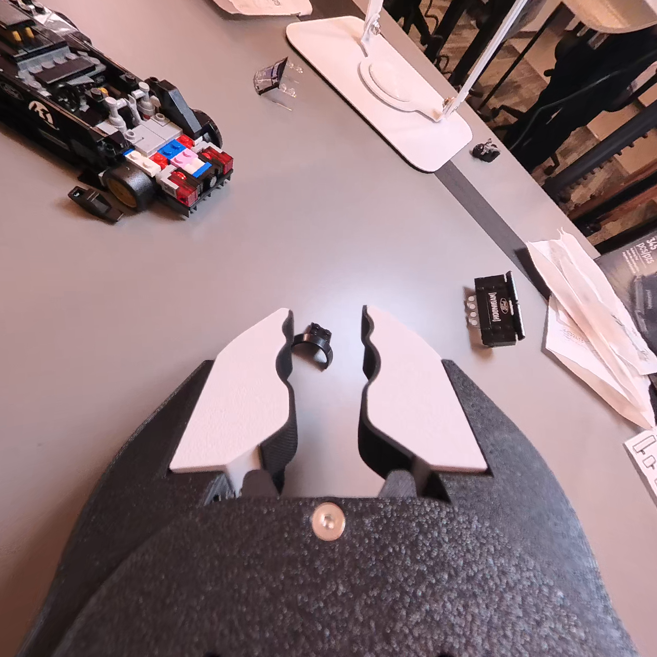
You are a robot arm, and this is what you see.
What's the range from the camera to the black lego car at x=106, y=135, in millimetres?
151mm

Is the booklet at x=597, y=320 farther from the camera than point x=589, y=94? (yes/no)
No

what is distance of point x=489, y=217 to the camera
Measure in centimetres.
32.4cm

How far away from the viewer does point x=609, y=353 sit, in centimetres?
27.2cm

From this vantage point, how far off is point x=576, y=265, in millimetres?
298mm

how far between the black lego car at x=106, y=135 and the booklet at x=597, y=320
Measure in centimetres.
42.0cm

